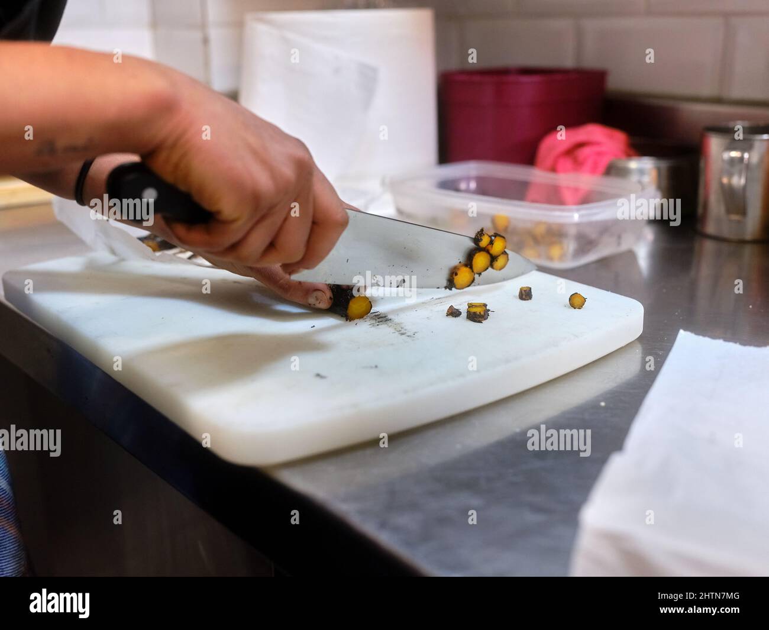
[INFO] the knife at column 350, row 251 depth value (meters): 0.846
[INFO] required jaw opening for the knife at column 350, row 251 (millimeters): 56
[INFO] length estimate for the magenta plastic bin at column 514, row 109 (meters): 0.173
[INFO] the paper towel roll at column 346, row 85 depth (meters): 1.162
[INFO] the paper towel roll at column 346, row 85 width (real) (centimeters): 16.5
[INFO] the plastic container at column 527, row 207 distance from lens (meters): 0.992
